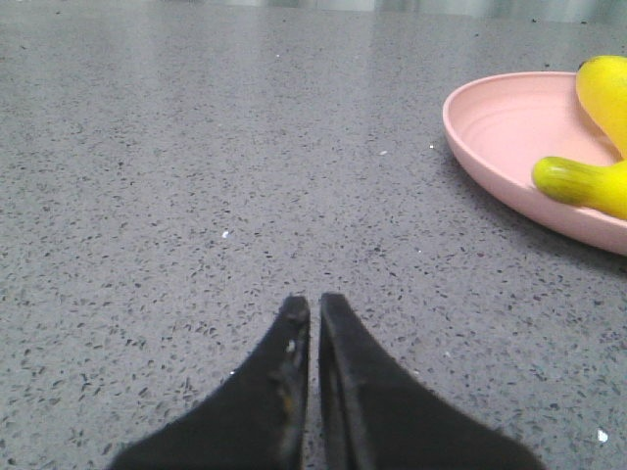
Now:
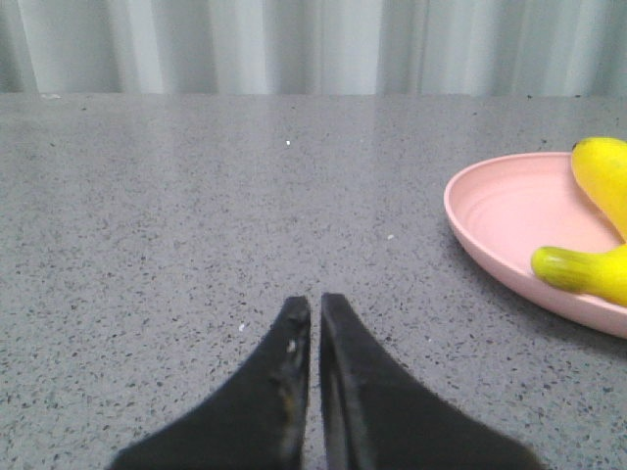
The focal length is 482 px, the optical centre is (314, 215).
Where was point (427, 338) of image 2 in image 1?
[417, 249]
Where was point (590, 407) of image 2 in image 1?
[579, 318]
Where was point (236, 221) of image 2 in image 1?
[221, 132]
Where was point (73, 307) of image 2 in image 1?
[46, 209]
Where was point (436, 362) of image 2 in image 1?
[425, 272]
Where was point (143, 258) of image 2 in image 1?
[121, 163]
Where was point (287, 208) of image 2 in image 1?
[275, 120]
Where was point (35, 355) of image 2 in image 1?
[5, 254]
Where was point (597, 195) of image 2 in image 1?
[600, 114]
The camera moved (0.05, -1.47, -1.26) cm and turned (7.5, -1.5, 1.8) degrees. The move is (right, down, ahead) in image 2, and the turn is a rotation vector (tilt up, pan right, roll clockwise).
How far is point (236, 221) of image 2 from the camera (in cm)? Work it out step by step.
In image 1: (221, 132)
Lens distortion: small
With the camera's turn undone = (221, 132) rotated by (-7.5, 1.5, -1.8) degrees = (234, 199)
Parallax in y = 199 − 221 = -22 px
Pixels from centre = 199 − 215 = -16 px
Depth = (focal length × move down − pixels from centre × move ahead) ÷ parallax = (482 × (-1.47) − (-16) × (-1.26)) ÷ (-22) = (-708.54 − 20.16) ÷ (-22) = -728.7 ÷ (-22) = 33.1 cm
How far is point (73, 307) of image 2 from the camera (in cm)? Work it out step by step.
In image 1: (46, 209)
Lens distortion: small
With the camera's turn undone = (46, 209) rotated by (-7.5, 1.5, -1.8) degrees = (61, 280)
Parallax in y = 280 − 307 = -27 px
Pixels from centre = 280 − 215 = 65 px
Depth = (focal length × move down − pixels from centre × move ahead) ÷ parallax = (482 × (-1.47) − 65 × (-1.26)) ÷ (-27) = (-708.54 − (-81.9)) ÷ (-27) = -626.64 ÷ (-27) = 23.2 cm
